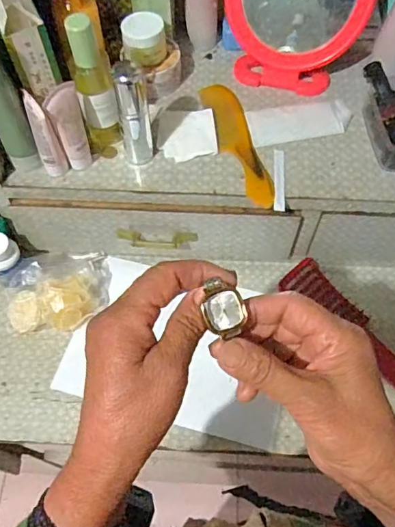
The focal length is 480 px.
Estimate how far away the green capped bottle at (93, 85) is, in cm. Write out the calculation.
Endpoints: (72, 14), (112, 157)
Actual size: about 17.0 cm
Size in the image = sqrt((112 - 72)^2 + (157 - 14)^2) = 148 px
Depth = focal length * actual size / size in the image = 480 * 17.0 / 148 = 55.1 cm
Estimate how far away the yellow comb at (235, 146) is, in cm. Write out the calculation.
Endpoints: (212, 84), (264, 209)
Actual size: about 17.1 cm
Size in the image = sqrt((264 - 212)^2 + (209 - 84)^2) = 135 px
Depth = focal length * actual size / size in the image = 480 * 17.1 / 135 = 60.8 cm
